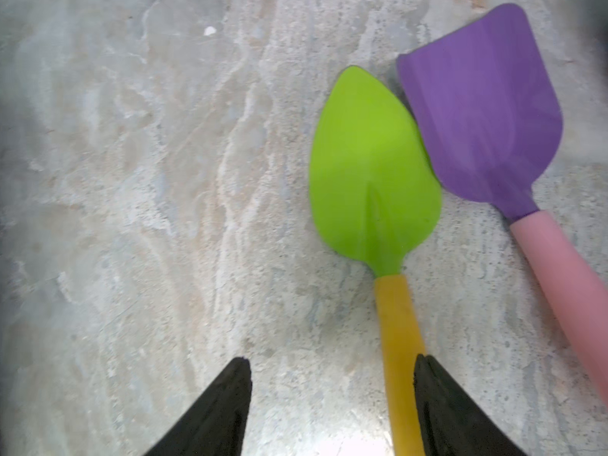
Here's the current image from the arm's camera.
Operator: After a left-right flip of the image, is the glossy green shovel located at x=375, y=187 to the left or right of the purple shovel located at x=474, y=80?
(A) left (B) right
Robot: B
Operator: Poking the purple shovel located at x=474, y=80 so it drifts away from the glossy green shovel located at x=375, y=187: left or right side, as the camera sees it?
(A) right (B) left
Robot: B
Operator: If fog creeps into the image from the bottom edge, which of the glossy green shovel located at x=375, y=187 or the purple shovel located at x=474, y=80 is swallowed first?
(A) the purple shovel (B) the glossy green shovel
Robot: B
